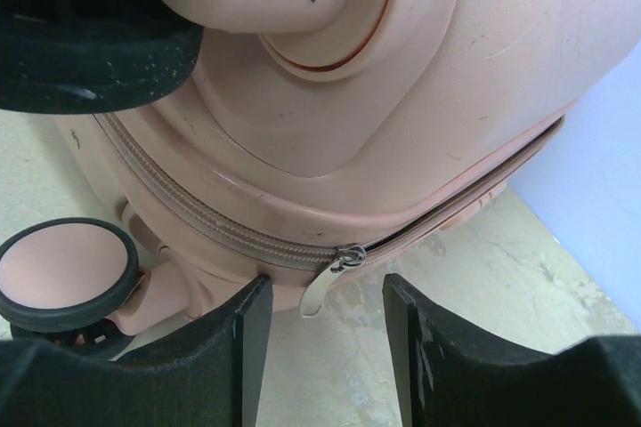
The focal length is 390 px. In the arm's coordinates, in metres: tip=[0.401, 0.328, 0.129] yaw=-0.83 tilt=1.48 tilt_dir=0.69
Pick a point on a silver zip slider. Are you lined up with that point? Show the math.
Silver zip slider: at (352, 253)
Spot straight below the gripper: (327, 287)
Offset right in the picture ≈ 0.002 m
Offset up in the picture ≈ 0.006 m
Picture right, in the arm's axes = (cos(yaw), sin(yaw)) = (cos(-0.83), sin(-0.83)) = (0.675, -0.738)
Picture up, in the arm's axes = (-sin(yaw), cos(yaw)) = (0.738, 0.675)
Move = offset right · picture right + offset up · picture up = 0.002 · (0.675, -0.738) + 0.006 · (0.738, 0.675) = (0.006, 0.003) m
Target = tip + move = (0.401, 0.328) + (0.006, 0.003) = (0.407, 0.331) m
Distance to move = √(0.006² + 0.003²) = 0.007 m
Lined up (within 0.02 m)? 0.007 < 0.02, so yes
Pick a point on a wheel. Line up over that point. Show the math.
Wheel: at (61, 273)
Spot straight below the gripper: (327, 287)
Offset right in the picture ≈ -0.095 m
Offset up in the picture ≈ 0.009 m
Picture right, in the arm's axes = (cos(yaw), sin(yaw)) = (cos(-0.83), sin(-0.83)) = (0.675, -0.738)
Picture up, in the arm's axes = (-sin(yaw), cos(yaw)) = (0.738, 0.675)
Move = offset right · picture right + offset up · picture up = -0.095 · (0.675, -0.738) + 0.009 · (0.738, 0.675) = (-0.057, 0.076) m
Target = tip + move = (0.401, 0.328) + (-0.057, 0.076) = (0.344, 0.404) m
Distance to move = √((-0.057)² + 0.076²) = 0.095 m
Lined up to begin with (within 0.02 m)? 0.095 ≥ 0.02, so no
